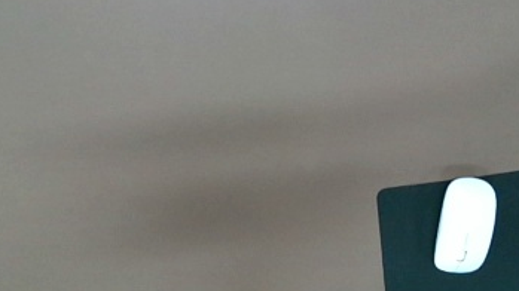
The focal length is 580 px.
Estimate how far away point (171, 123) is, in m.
0.616
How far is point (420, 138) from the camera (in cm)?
62.4
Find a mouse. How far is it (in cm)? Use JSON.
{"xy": [469, 208], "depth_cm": 62.3}
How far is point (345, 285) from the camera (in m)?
0.660
